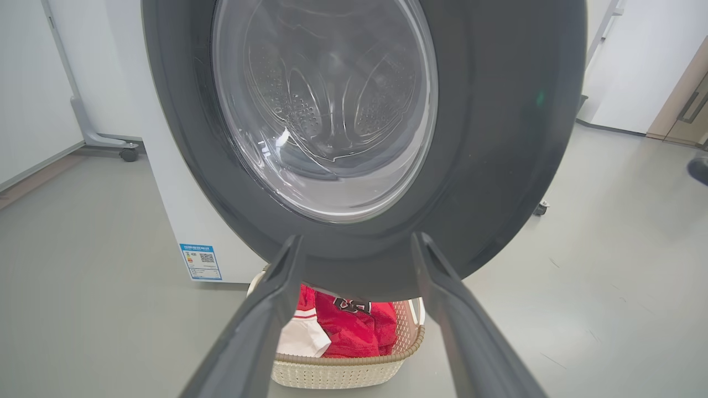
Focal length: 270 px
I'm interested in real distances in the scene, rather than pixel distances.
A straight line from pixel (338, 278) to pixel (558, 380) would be 507mm long.
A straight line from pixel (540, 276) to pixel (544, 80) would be 769mm long.
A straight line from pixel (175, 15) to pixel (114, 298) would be 563mm long.
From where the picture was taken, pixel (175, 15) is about 300mm away.
